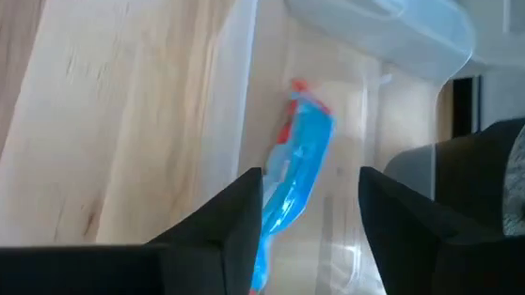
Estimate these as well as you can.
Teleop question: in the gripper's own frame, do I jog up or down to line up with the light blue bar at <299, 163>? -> down
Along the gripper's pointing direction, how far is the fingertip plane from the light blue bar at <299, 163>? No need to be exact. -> 6 cm
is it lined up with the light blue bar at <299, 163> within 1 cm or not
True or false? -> false
